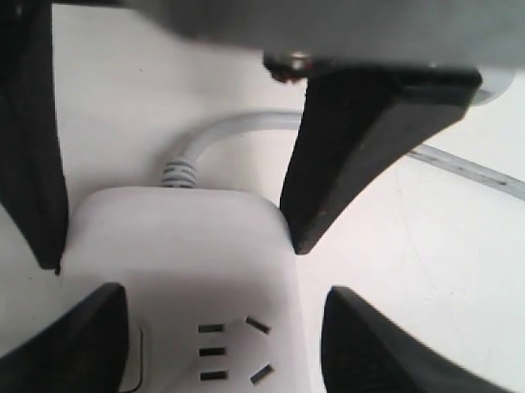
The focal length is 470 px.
Query: Tell me how to nudge the arm so it's aiming right at the switches at (135,360).
Result: 2.4 centimeters to the left, 0.8 centimeters down
Query: What's the depth to the switches at (135,360)?
Result: roughly 12.7 centimeters
